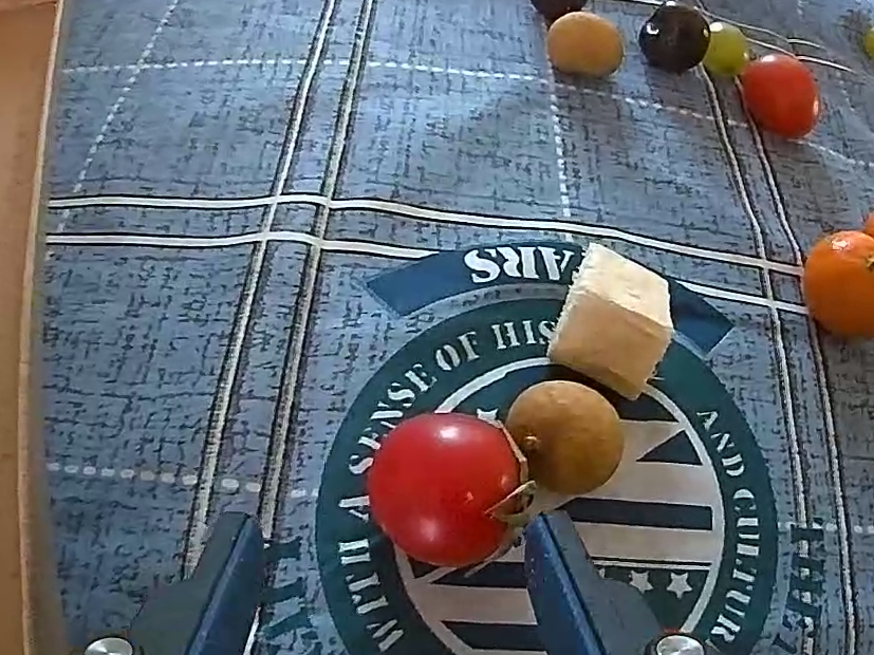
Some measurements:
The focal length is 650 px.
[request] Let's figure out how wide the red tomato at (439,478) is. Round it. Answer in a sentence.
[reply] I'd put it at 3cm.
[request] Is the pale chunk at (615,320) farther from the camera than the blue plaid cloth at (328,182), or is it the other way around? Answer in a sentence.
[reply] That's the blue plaid cloth.
